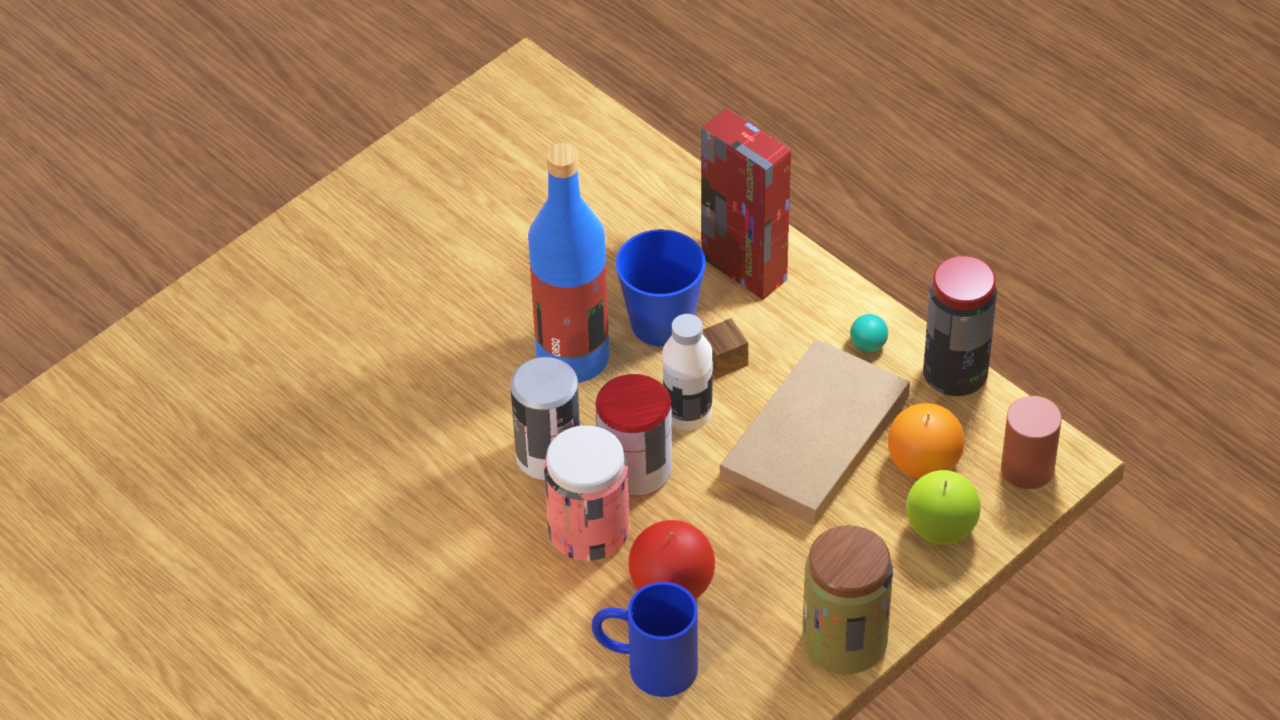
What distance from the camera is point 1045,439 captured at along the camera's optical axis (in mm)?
3034

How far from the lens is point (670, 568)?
2.955m

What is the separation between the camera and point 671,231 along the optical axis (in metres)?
3.195

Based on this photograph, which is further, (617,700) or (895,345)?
(895,345)

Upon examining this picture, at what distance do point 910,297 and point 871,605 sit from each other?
1.546 m

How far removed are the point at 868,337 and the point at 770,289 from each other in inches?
5.23

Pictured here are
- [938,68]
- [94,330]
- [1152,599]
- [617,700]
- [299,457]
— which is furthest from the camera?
[938,68]

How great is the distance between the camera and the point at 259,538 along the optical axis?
3.072 m

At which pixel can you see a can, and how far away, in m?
(541,409), 3.019 m

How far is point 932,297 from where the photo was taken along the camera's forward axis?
3083 millimetres

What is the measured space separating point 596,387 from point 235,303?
400 millimetres

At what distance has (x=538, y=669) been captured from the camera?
296.6 centimetres

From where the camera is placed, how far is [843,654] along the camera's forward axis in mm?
2924

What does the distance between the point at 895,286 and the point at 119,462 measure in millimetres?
1550

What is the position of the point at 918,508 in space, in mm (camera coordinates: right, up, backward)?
(270, -144, -3015)

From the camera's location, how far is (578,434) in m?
2.991

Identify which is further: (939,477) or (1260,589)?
(1260,589)

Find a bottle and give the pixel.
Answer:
[688,373]

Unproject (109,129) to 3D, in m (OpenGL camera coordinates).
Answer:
(-0.788, 0.343, -4.613)
